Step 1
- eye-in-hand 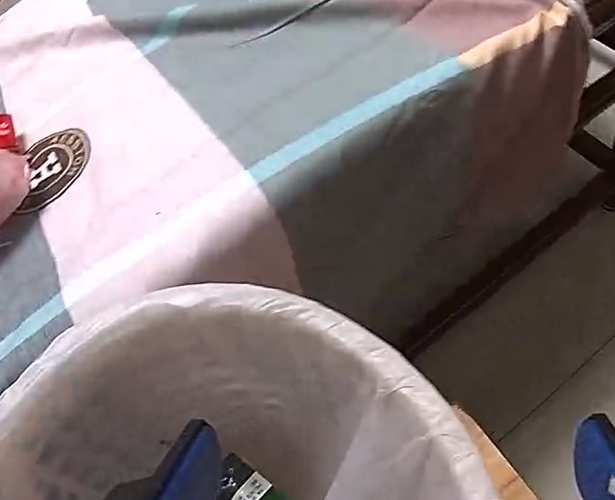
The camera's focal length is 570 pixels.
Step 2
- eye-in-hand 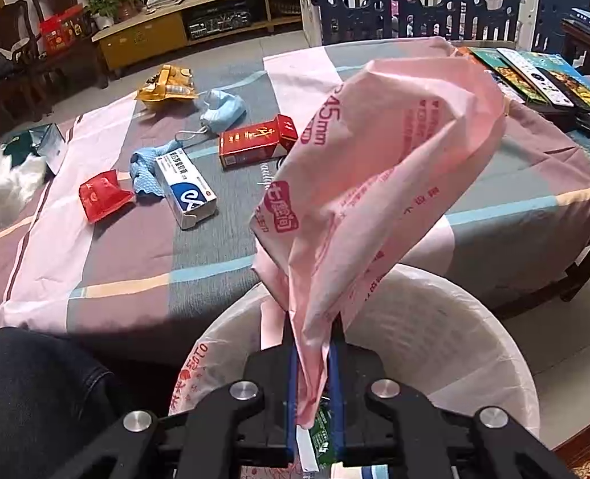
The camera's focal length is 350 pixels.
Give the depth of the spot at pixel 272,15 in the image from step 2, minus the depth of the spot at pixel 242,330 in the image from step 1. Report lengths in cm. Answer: 176.0
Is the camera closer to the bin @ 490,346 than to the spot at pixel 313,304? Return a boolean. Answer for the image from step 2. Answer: false
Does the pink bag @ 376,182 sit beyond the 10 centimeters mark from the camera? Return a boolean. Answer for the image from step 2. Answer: false
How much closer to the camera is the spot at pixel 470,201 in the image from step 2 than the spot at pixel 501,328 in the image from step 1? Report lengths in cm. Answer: 36.4
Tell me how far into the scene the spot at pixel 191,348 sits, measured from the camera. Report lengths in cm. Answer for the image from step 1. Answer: 29.5
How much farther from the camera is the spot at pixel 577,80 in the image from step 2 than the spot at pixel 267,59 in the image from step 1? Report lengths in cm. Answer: 8.2
